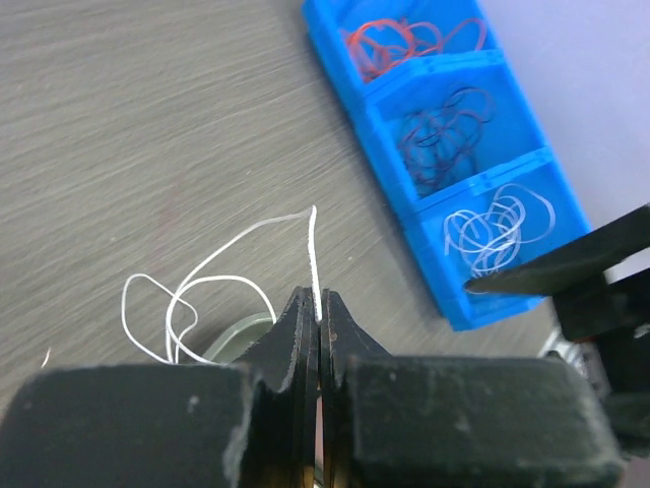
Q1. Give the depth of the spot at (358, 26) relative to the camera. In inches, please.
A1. 22.9 inches

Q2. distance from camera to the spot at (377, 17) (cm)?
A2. 58.5 centimeters

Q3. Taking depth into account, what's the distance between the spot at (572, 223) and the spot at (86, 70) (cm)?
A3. 61.6 centimeters

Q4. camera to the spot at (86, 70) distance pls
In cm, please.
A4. 38.3 centimeters

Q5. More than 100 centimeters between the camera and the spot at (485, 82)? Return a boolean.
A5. false

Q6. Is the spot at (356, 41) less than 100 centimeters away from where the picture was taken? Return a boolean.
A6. true

